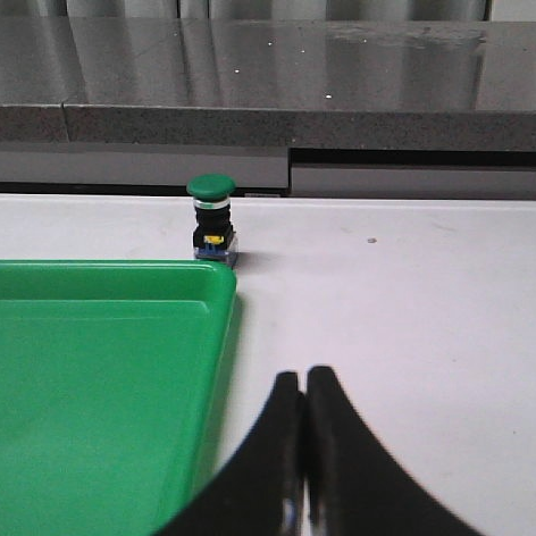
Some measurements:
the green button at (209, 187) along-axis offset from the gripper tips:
33 centimeters
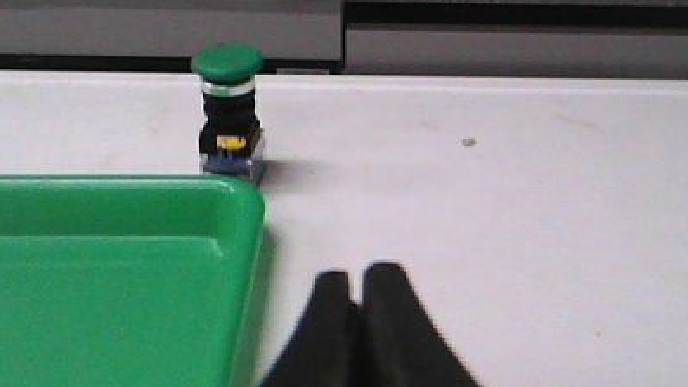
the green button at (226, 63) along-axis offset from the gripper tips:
33 centimeters
